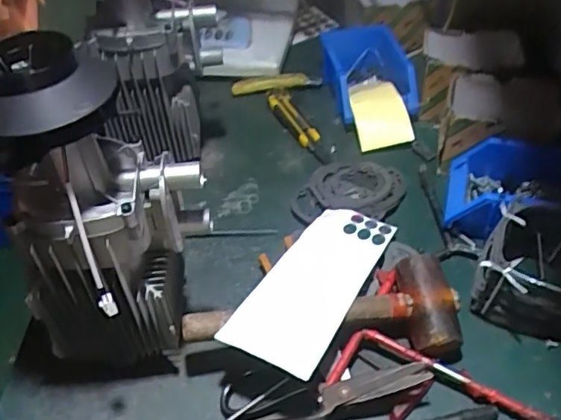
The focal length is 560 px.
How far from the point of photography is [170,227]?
0.482m

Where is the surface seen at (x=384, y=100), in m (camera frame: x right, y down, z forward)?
(0.154, -0.162, 0.826)

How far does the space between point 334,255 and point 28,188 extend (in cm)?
32.6

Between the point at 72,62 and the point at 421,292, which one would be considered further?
the point at 421,292

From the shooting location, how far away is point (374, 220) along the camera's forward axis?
0.683 m

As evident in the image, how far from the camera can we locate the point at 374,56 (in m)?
0.927

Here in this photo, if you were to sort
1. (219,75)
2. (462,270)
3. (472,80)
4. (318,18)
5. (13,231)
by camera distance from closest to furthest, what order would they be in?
(13,231), (462,270), (472,80), (219,75), (318,18)

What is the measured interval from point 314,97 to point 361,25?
0.141 meters

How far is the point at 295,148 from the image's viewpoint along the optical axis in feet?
2.717

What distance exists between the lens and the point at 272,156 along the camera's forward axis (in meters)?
0.811

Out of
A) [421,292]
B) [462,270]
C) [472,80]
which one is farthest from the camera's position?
[472,80]

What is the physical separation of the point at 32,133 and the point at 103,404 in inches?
12.12

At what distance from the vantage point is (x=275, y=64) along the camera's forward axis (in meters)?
0.936

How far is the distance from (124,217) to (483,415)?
373 millimetres

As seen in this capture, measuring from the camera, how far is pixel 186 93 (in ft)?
2.280

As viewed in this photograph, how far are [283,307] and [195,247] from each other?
7.19 inches

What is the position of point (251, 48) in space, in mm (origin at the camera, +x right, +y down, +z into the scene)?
(-50, -272, 942)

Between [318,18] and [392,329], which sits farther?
[318,18]

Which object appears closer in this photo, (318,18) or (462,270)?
(462,270)

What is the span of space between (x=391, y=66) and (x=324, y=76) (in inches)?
4.44

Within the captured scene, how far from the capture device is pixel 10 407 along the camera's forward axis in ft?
1.850

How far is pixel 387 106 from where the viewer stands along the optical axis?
817 millimetres

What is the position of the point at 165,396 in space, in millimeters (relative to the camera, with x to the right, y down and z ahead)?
(-116, 188, 561)
